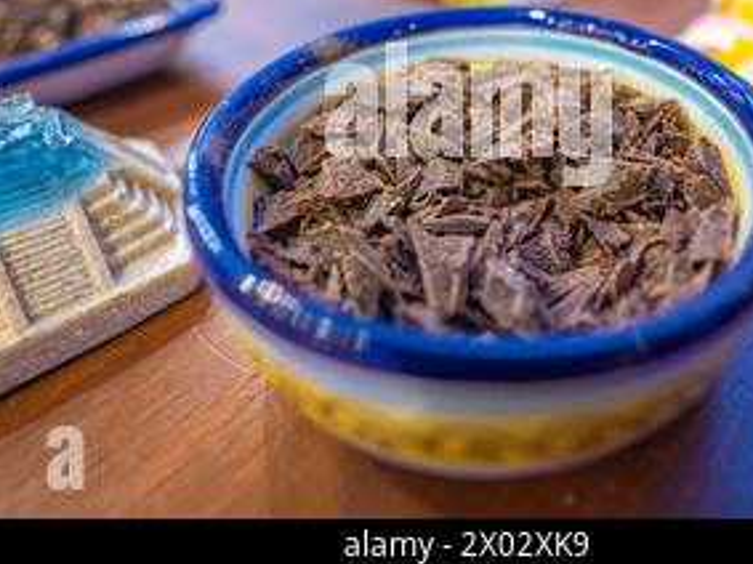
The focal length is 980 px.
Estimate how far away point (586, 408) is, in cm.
18.9
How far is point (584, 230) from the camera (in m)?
0.251
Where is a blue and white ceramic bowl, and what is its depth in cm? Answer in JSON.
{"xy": [506, 371], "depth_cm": 18.2}
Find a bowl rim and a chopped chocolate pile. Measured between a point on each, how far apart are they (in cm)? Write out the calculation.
Bowl rim: pixel (466, 347), depth ≈ 18.4 cm
Chopped chocolate pile: pixel (498, 211), depth ≈ 25.5 cm
Gap in the image plane ≈ 2.2 cm
Depth gap = 25.5 - 18.4 = 7.1 cm
Straight-line distance = √(gap in the image plane² + depth gap²) = √(2.2² + 7.1²) = 7.4 cm
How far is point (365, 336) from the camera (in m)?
0.187
